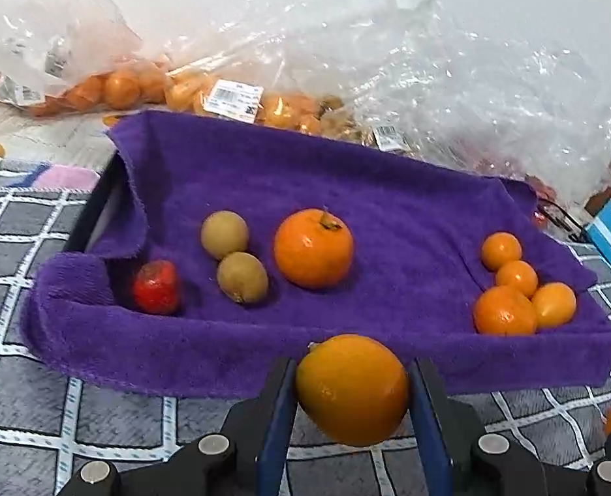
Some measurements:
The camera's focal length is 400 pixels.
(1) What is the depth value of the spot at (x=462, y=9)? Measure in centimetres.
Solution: 41.6 centimeters
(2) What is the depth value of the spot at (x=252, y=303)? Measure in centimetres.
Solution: 19.3 centimeters
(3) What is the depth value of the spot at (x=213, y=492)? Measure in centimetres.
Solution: 6.5 centimeters
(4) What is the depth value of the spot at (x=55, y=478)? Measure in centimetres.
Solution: 10.4 centimeters
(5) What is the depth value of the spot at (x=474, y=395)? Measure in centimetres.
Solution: 18.9 centimeters
